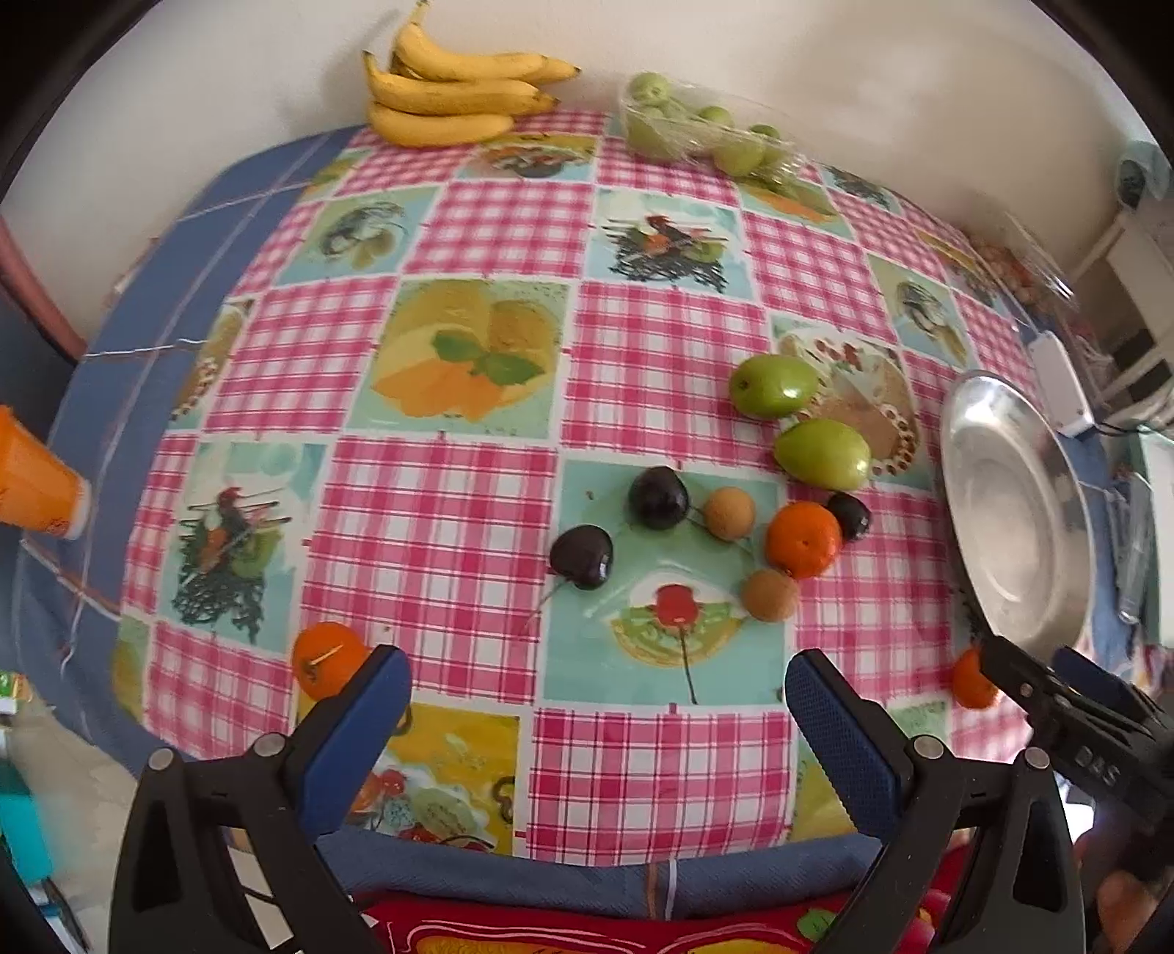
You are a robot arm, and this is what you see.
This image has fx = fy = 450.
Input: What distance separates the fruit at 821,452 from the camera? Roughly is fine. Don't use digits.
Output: nineteen centimetres
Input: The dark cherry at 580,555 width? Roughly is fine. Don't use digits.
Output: three centimetres
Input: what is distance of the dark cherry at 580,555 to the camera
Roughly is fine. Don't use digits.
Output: nineteen centimetres
